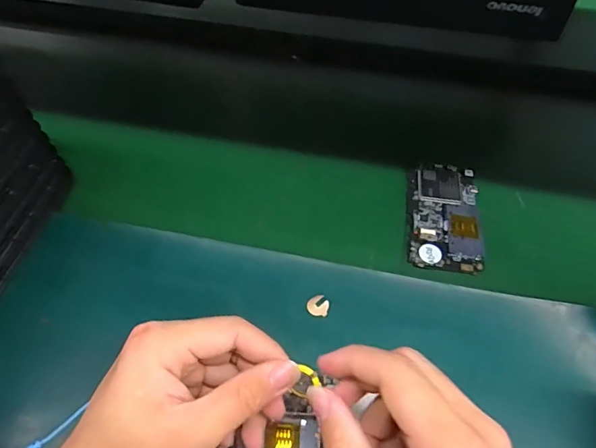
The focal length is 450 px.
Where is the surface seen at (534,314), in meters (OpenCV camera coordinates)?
(0.191, 0.073, 0.365)

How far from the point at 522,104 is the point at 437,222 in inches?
12.92

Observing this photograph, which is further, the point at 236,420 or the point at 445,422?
the point at 236,420

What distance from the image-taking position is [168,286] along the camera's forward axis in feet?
1.28

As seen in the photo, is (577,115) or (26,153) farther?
(577,115)

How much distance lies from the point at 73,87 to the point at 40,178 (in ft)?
1.02

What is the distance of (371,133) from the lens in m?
0.70

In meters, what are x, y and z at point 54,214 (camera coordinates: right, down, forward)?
(-0.231, -0.009, 0.428)

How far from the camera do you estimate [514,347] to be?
36.0cm

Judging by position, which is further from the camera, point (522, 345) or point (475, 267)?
point (475, 267)

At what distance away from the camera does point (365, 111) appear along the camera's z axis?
0.68 metres

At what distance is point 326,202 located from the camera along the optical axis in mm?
447

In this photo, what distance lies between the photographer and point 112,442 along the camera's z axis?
0.701ft

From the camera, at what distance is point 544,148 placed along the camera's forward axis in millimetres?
666

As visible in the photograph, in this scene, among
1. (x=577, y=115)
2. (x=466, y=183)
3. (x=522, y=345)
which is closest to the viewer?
(x=522, y=345)

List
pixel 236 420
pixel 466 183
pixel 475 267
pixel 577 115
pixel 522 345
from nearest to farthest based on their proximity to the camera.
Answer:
pixel 236 420
pixel 522 345
pixel 475 267
pixel 466 183
pixel 577 115

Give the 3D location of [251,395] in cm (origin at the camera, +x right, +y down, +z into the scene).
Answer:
(-2.4, 9.0, 23.7)

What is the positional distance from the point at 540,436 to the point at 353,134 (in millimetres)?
491

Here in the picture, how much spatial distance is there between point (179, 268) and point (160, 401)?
0.18m

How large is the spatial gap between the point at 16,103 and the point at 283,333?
287 millimetres

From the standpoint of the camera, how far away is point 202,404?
0.761ft

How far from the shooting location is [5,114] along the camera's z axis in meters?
0.36

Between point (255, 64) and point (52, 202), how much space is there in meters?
0.35
